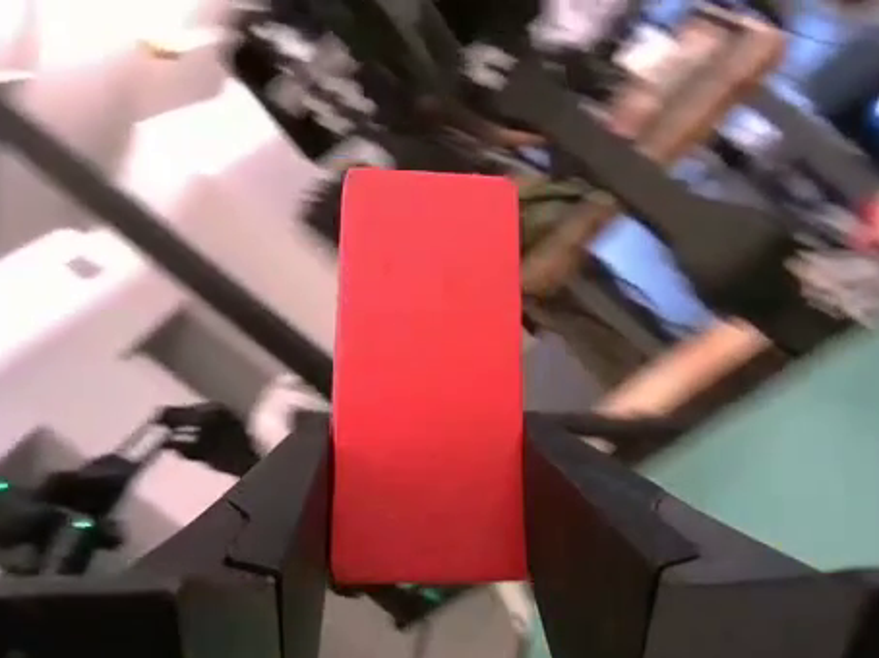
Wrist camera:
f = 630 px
[request] What does the deep red bar block at 428,316 measure lengthwise?
[reply] 0.069 m
[request] the deep red bar block at 428,316 how wide
[reply] 0.031 m
